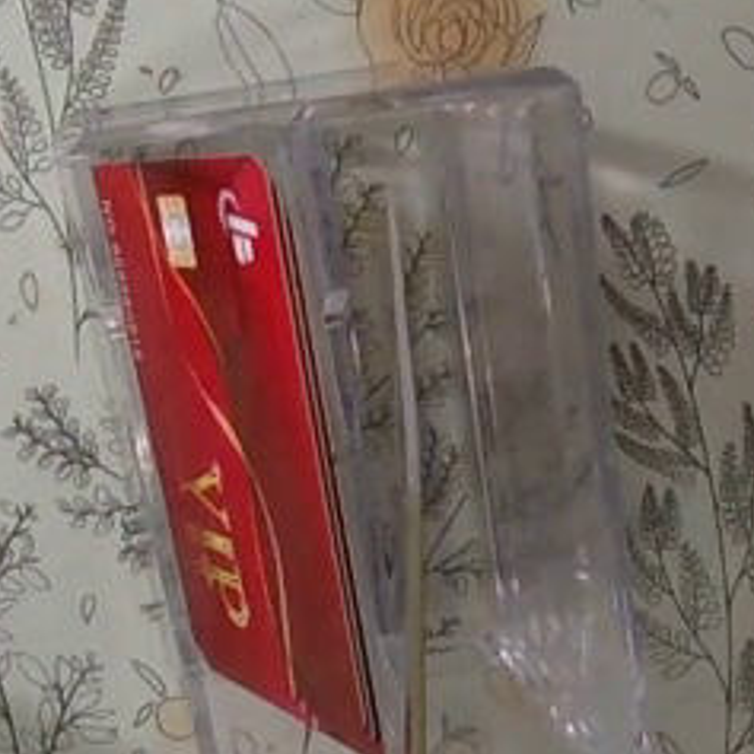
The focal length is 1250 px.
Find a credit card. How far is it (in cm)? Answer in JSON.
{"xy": [221, 329], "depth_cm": 17.8}
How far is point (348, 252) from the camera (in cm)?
21.1
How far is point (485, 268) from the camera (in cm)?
21.2
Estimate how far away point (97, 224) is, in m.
0.214
